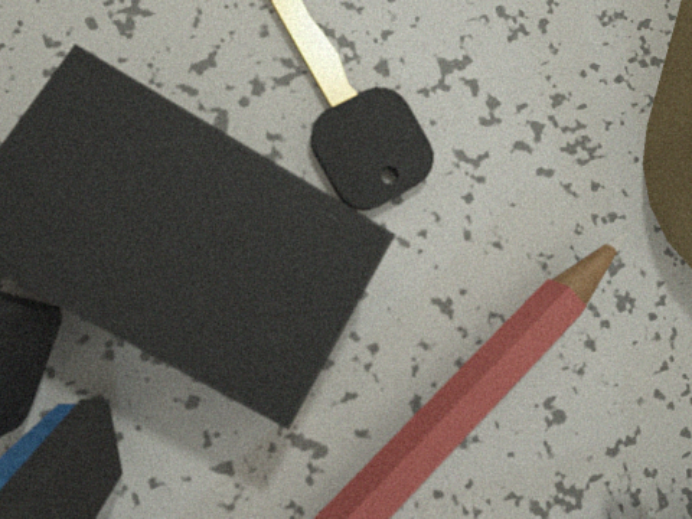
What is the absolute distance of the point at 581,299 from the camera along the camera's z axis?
0.326 feet

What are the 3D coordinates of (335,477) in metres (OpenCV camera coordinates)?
(-0.002, 0.045, 0.098)

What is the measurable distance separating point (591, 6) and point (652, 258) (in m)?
0.064

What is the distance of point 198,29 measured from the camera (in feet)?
0.335

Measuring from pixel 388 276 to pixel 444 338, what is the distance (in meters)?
0.018

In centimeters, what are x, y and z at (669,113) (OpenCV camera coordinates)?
(7.6, -3.4, 11.1)

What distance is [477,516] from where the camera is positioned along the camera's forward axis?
10.2cm

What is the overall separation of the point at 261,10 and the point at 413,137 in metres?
0.044

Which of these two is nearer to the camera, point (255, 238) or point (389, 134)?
point (255, 238)

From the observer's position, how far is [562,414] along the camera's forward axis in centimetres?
10.7

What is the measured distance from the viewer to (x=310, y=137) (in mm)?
103

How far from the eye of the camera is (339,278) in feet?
0.267

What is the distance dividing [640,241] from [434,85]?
0.062 meters

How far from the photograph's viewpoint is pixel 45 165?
7.5cm

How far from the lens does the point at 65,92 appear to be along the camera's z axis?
7.7cm

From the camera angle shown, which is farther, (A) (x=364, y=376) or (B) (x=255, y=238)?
(A) (x=364, y=376)
